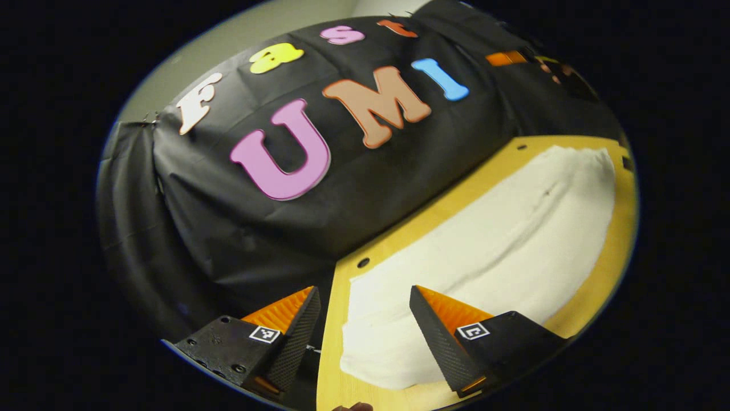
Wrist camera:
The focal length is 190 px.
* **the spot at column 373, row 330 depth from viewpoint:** 12 inches
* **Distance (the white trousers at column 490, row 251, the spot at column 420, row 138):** 21 inches
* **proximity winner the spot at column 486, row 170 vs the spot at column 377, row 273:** The spot at column 377, row 273
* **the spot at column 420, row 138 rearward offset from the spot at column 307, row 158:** 3 inches
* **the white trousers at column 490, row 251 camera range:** 12 inches
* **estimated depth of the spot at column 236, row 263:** 22 inches
